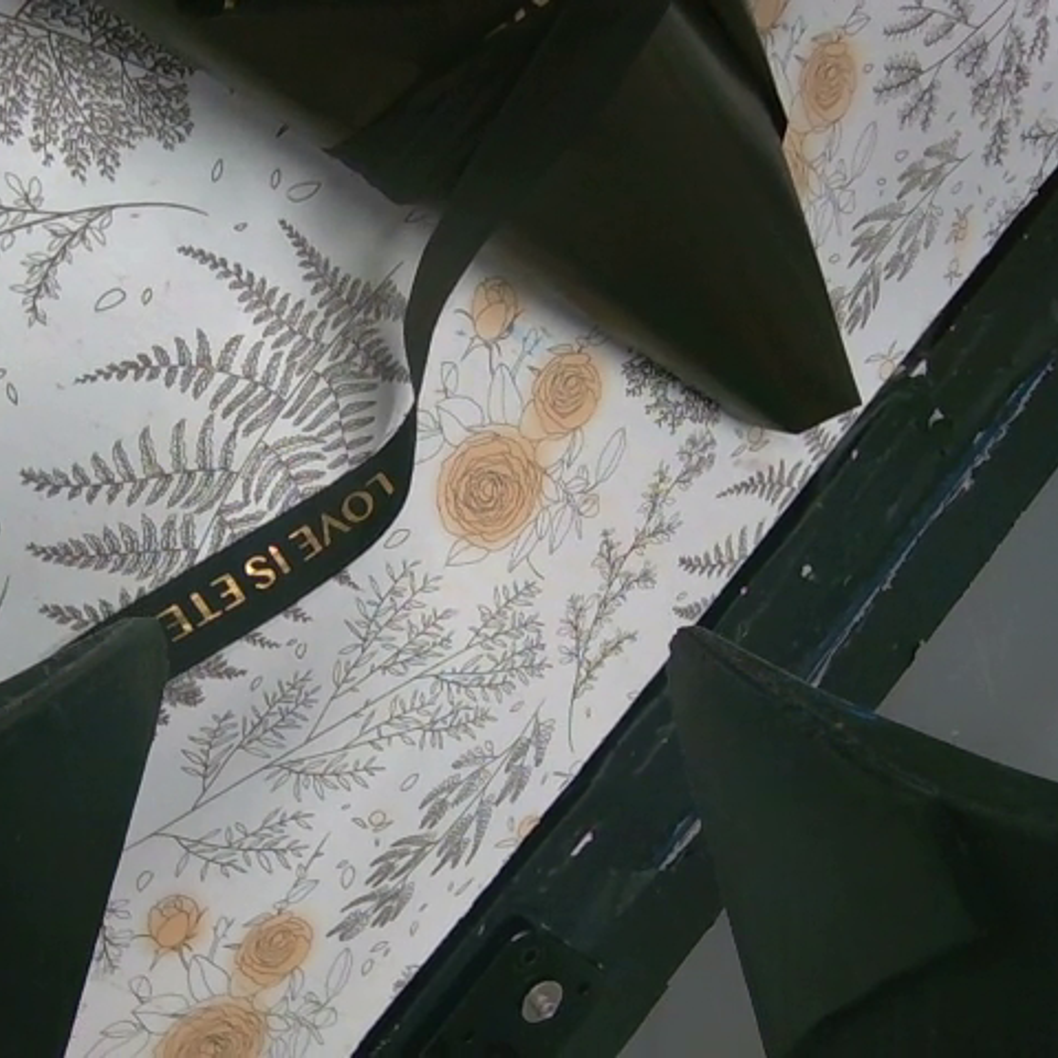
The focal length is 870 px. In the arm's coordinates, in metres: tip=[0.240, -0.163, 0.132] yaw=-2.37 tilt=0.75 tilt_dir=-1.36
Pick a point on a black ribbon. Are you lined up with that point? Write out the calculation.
Black ribbon: at (285, 560)
Where the gripper would land if it went straight down: (240, 506)
Offset right in the picture ≈ 0.012 m
Offset up in the picture ≈ -0.018 m
Picture right, in the arm's axes = (cos(yaw), sin(yaw)) = (cos(-2.37), sin(-2.37)) = (-0.717, -0.697)
Picture up, in the arm's axes = (-sin(yaw), cos(yaw)) = (0.697, -0.717)
Move = offset right * picture right + offset up * picture up = 0.012 * (-0.717, -0.697) + (-0.018) * (0.697, -0.717) = (-0.021, 0.005) m
Target = tip + move = (0.240, -0.163) + (-0.021, 0.005) = (0.219, -0.158) m
Length of the move = sqrt((-0.021)^2 + 0.005^2) = 0.022 m
Lined up (within 0.02 m)? 0.022 >= 0.02, so no
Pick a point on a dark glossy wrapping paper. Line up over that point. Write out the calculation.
Dark glossy wrapping paper: at (666, 225)
Where the gripper would land if it went straight down: (240, 506)
Offset right in the picture ≈ 0.107 m
Offset up in the picture ≈ 0.077 m
Picture right, in the arm's axes = (cos(yaw), sin(yaw)) = (cos(-2.37), sin(-2.37)) = (-0.717, -0.697)
Picture up, in the arm's axes = (-sin(yaw), cos(yaw)) = (0.697, -0.717)
Move = offset right * picture right + offset up * picture up = 0.107 * (-0.717, -0.697) + 0.077 * (0.697, -0.717) = (-0.023, -0.130) m
Target = tip + move = (0.240, -0.163) + (-0.023, -0.130) = (0.217, -0.293) m
Length of the move = sqrt((-0.023)^2 + (-0.130)^2) = 0.132 m
Lined up to begin with (within 0.02 m)? 0.132 >= 0.02, so no
